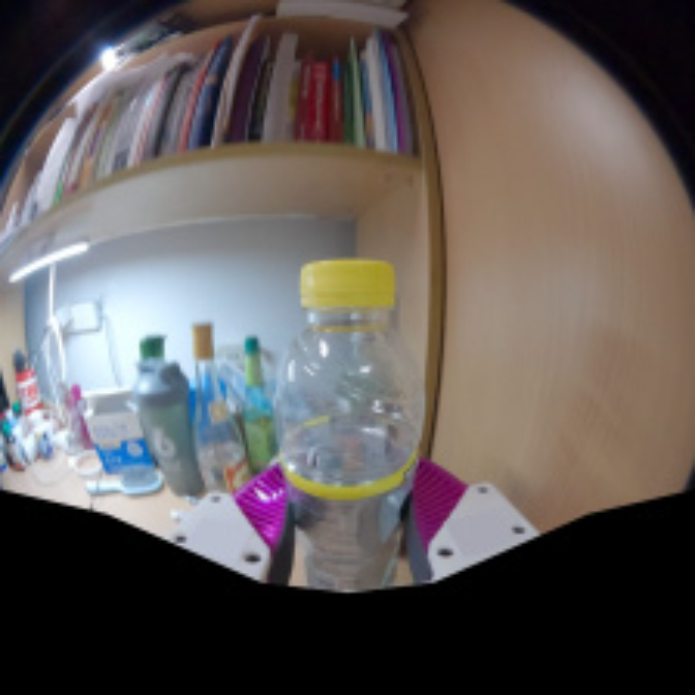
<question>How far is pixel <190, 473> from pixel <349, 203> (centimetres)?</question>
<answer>51.0 centimetres</answer>
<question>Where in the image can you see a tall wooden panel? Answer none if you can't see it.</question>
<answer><544, 249></answer>
